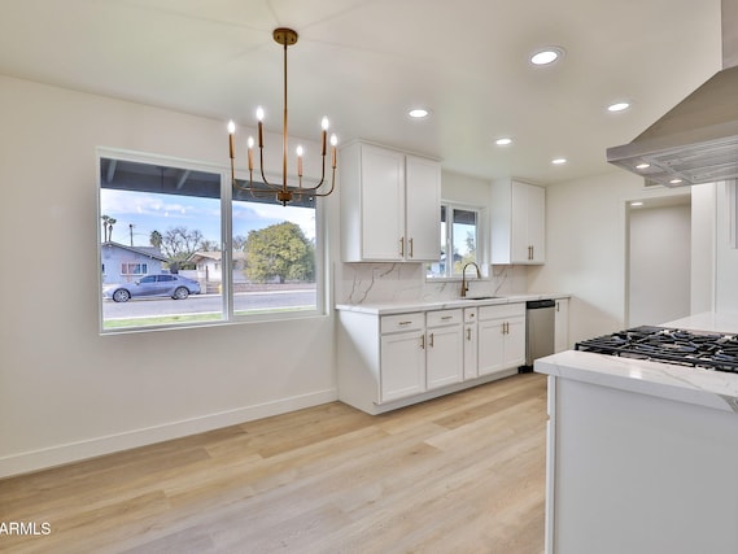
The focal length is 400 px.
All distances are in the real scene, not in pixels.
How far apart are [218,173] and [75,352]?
169 cm

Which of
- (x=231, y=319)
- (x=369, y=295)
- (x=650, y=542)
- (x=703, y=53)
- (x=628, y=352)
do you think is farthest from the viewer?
(x=369, y=295)

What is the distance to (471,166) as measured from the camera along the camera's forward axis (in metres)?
4.76

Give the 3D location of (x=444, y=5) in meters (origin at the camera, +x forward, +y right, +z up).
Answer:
(1.87, 0.35, 1.26)

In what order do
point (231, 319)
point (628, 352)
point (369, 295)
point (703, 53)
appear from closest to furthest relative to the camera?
point (628, 352) → point (703, 53) → point (231, 319) → point (369, 295)

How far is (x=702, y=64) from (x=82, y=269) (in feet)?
13.6

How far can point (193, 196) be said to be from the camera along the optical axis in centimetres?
328

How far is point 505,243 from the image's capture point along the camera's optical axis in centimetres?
530

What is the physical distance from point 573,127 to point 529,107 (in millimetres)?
708

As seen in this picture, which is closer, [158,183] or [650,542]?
[650,542]

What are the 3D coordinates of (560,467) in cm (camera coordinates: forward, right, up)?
(147, 71, -70)

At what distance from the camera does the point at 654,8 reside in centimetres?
186

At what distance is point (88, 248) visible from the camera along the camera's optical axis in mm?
2804

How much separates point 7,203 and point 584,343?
340 cm

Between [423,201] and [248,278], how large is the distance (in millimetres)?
1954

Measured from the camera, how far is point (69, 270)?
2736 millimetres

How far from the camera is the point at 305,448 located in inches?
114

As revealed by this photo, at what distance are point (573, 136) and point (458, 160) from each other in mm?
1184

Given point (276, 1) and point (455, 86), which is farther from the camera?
point (455, 86)

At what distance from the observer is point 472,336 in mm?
4248

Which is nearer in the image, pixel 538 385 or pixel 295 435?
pixel 295 435

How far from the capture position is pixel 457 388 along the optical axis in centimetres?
421

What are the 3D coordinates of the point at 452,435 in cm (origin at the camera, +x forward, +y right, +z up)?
(311, 65, -123)
